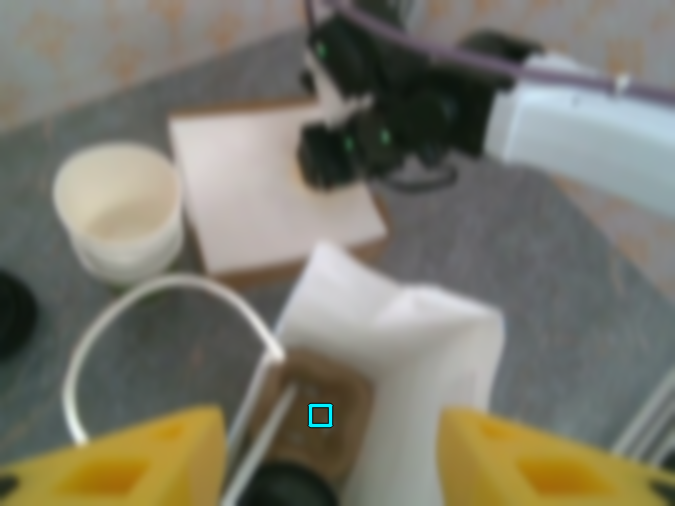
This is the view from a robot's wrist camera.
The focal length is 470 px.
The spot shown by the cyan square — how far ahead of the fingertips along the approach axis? 11.1 inches
